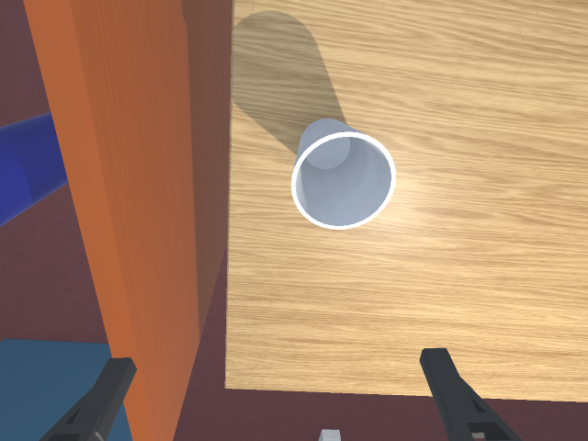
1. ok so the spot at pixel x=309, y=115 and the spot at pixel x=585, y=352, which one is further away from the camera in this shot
the spot at pixel x=585, y=352
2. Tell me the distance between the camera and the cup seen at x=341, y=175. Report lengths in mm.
277 mm
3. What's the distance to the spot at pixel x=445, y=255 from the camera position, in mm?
355 mm
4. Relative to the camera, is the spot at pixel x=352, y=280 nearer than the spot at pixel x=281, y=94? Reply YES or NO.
NO
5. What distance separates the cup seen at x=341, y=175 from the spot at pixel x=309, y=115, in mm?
60 mm
